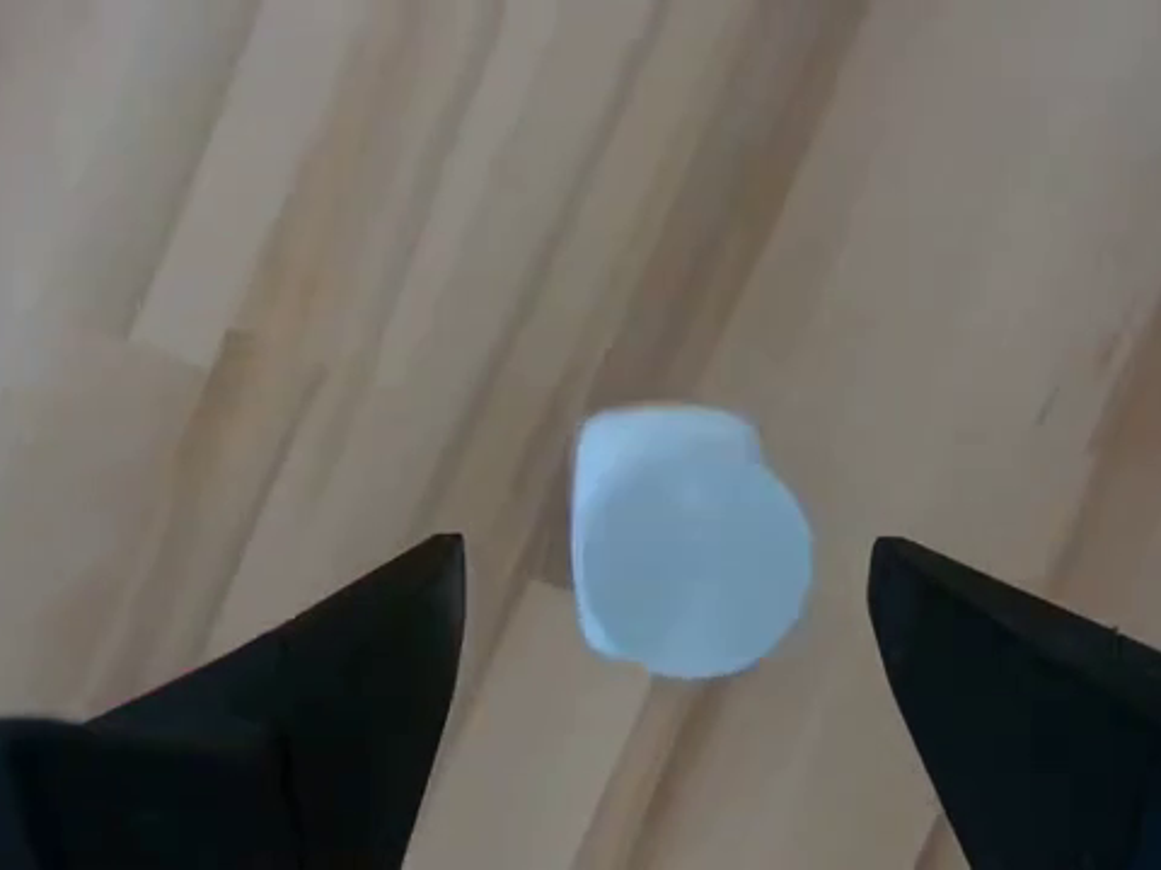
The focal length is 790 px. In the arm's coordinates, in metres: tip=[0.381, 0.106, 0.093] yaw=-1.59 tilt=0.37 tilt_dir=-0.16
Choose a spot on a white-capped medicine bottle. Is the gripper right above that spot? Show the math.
White-capped medicine bottle: at (692, 537)
Going straight down, the gripper lands at: (666, 562)
Error right in the image ≈ 0.005 m
Error up in the image ≈ 0.003 m
Image right, in the arm's axes = (cos(yaw), sin(yaw)) = (cos(-1.59), sin(-1.59)) = (-0.019, -1.000)
Image up, in the arm's axes = (-sin(yaw), cos(yaw)) = (1.000, -0.019)
Move = error right * image right + error up * image up = 0.005 * (-0.019, -1.000) + 0.003 * (1.000, -0.019) = (0.003, -0.005) m
New position = tip + move = (0.381, 0.106) + (0.003, -0.005) = (0.384, 0.101) m
Distance to move = sqrt(0.003^2 + (-0.005)^2) = 0.006 m
Lined up (within 0.02 m)? 0.006 < 0.02, so yes
